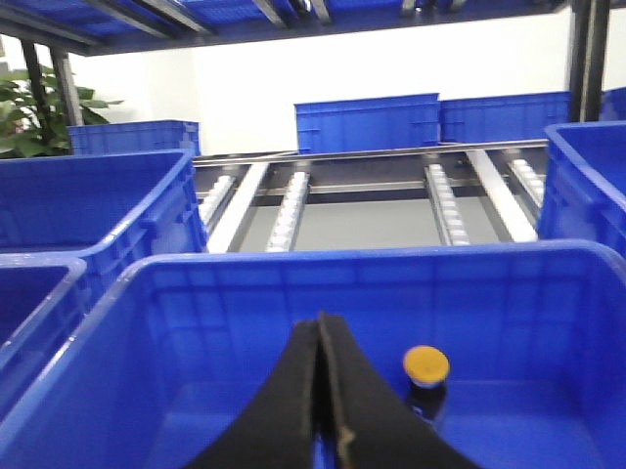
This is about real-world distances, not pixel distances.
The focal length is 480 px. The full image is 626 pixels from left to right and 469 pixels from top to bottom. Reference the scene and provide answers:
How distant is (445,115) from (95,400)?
64.13 inches

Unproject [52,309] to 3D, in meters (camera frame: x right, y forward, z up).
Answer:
(-0.217, 0.410, -0.073)

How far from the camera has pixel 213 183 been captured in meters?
1.138

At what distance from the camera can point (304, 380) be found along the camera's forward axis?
8.5cm

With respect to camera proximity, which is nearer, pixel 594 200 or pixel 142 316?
pixel 142 316

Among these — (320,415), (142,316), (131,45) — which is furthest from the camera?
(131,45)

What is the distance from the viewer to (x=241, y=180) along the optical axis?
1.119m

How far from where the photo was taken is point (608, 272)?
0.391m

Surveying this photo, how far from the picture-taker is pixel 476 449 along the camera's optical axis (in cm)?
43.5

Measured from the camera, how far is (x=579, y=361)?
0.448 meters

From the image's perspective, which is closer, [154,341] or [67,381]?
[67,381]

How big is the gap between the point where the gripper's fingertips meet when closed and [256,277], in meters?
0.344

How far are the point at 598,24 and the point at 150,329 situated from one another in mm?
1869

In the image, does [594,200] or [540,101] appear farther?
[540,101]

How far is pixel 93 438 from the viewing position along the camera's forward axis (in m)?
0.369

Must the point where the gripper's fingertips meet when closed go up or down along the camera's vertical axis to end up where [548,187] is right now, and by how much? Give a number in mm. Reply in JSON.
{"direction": "up", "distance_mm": 82}

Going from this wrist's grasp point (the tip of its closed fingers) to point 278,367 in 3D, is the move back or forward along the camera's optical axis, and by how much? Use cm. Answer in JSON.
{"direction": "back", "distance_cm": 2.9}

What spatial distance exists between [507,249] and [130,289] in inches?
13.23

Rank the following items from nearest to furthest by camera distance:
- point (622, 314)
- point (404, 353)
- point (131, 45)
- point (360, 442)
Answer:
point (360, 442)
point (622, 314)
point (404, 353)
point (131, 45)

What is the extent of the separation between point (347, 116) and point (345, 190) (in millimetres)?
428

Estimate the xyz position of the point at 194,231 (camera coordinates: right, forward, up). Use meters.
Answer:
(-0.181, 0.754, -0.012)

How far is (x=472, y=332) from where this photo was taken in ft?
1.524

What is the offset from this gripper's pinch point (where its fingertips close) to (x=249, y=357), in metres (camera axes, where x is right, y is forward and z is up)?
(-0.066, 0.390, -0.109)

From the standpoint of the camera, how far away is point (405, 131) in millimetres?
1450

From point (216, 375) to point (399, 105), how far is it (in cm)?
111.1

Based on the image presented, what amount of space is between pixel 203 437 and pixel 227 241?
381mm

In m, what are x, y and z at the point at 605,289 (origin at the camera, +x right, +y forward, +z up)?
(0.241, 0.397, -0.054)
